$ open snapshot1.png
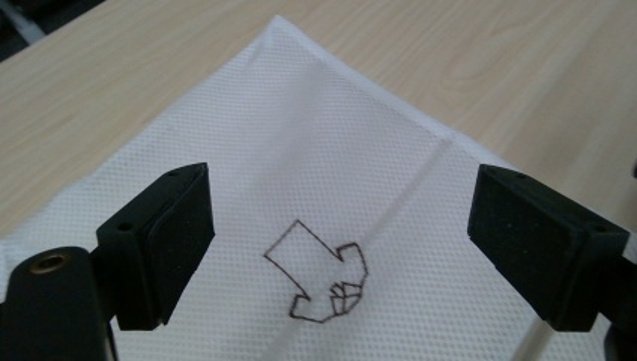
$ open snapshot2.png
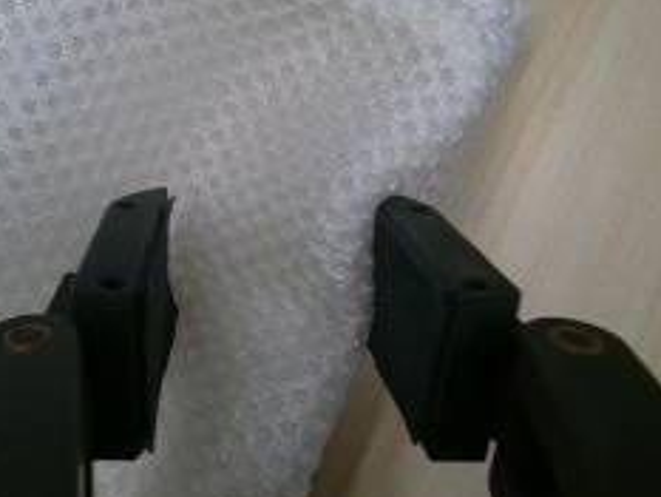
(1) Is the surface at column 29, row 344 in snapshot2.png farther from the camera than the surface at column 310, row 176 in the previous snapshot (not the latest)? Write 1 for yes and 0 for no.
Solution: 0
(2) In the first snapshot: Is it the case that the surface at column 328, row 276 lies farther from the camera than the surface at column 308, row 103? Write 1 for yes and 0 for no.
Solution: 0
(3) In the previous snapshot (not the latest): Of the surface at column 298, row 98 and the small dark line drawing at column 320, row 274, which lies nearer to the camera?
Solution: small dark line drawing at column 320, row 274
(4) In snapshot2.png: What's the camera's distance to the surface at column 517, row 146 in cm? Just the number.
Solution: 13.1
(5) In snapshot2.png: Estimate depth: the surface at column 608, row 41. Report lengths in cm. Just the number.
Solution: 13.6
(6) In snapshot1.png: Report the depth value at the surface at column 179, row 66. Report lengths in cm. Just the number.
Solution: 30.2
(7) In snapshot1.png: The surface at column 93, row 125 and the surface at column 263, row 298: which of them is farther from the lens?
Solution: surface at column 93, row 125
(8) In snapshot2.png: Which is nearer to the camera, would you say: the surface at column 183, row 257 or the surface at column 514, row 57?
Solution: surface at column 183, row 257
